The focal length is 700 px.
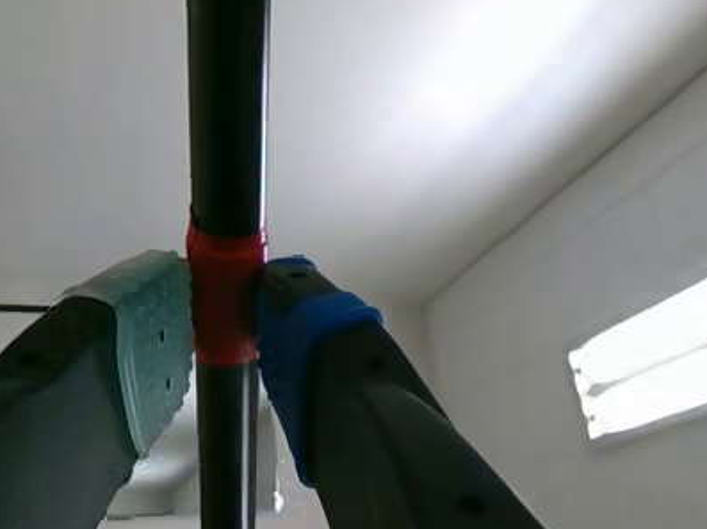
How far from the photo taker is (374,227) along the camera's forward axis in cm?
237.0

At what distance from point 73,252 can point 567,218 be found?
1603 mm

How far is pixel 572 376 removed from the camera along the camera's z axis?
2.13 m

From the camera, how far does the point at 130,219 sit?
213.7cm

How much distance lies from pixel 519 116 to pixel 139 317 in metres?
1.88

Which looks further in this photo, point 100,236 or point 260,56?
point 100,236

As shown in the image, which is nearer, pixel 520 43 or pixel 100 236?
pixel 520 43

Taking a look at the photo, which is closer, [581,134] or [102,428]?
[102,428]

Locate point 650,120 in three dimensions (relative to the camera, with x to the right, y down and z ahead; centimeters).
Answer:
(78.3, -38.2, 191.0)

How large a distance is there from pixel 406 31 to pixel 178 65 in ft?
1.69

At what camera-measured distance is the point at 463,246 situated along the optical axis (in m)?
2.58

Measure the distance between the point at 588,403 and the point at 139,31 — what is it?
5.128ft

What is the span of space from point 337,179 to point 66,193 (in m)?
0.79

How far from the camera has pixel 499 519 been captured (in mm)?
64

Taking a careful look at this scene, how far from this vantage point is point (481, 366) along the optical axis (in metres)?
2.62

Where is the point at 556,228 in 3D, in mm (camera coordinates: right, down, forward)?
(633, -112, 2255)

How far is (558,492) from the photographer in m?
2.17

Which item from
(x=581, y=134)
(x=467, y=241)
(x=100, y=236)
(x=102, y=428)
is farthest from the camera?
(x=467, y=241)

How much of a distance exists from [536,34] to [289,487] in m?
1.86

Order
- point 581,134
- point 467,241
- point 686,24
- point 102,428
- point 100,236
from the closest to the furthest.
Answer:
point 102,428, point 686,24, point 581,134, point 100,236, point 467,241

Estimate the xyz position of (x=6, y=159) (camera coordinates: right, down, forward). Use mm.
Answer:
(-925, -281, 1776)

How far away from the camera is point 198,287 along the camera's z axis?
11.9cm

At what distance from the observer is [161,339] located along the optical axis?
0.11 meters
